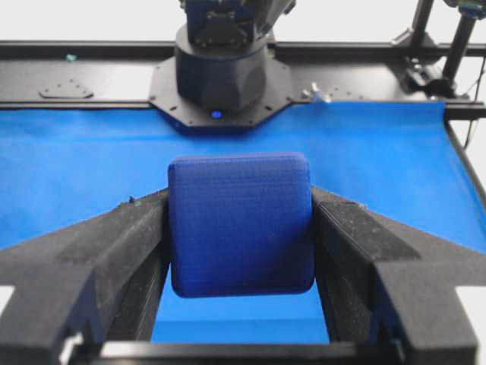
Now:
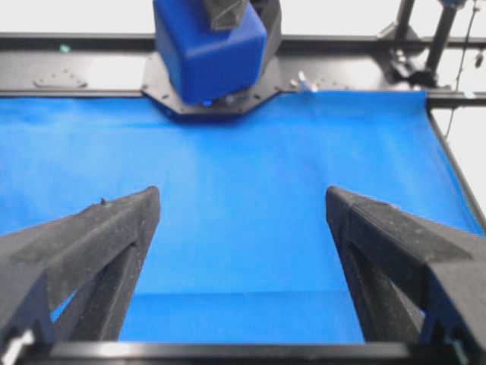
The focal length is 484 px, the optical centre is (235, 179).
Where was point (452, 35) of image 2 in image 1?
[471, 41]
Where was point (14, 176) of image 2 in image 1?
[17, 192]
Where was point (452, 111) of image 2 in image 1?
[471, 123]
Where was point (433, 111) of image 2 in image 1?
[451, 122]
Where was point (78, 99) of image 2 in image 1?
[84, 111]
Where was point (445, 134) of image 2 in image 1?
[463, 146]
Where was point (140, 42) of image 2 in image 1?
[147, 50]
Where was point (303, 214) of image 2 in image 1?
hidden
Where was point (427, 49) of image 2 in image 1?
[444, 57]
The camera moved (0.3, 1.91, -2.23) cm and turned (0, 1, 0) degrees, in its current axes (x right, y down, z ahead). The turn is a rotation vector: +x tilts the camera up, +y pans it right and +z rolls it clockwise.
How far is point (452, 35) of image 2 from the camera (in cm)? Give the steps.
Match in image 1: (471, 41)
Lens distortion: small
Corrected for the turn = (471, 41) rotated by (0, -1, 0) degrees = (461, 42)
Shift in x = 461 - 452 = 9 px, too small to triangulate
Depth by eye ≈ 85.2 cm
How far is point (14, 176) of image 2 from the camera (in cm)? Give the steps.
Match in image 1: (17, 192)
Lens distortion: small
Corrected for the turn = (17, 192) rotated by (0, -1, 0) degrees = (7, 192)
Shift in y = 192 - 176 = 16 px
Pixels from centre = 192 - 179 = 13 px
Depth = (focal length * move down - pixels from centre * move ahead) / shift = (484 * 1.91 - 13 * (-2.23)) / 16 = (924.44 - (-28.99)) / 16 = 953.43 / 16 = 59.6 cm
